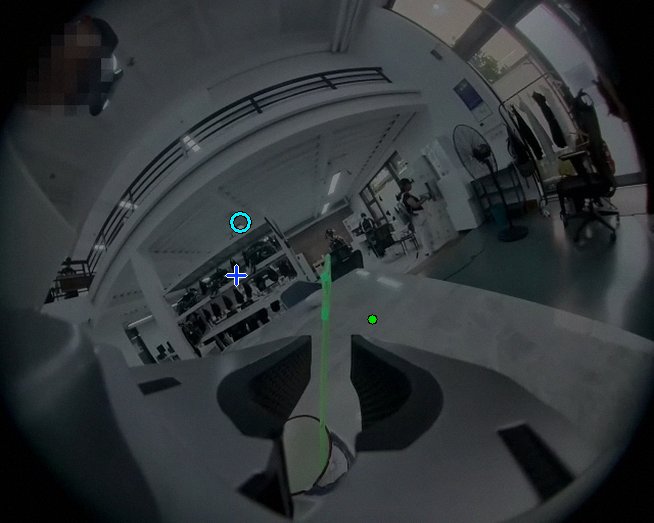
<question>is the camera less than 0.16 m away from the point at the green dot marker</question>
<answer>nope</answer>
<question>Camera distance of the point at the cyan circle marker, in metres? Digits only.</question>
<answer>3.44</answer>
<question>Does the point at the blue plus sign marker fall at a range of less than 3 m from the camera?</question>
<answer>yep</answer>
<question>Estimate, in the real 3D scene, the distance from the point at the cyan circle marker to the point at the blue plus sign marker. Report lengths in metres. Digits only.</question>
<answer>1.90</answer>
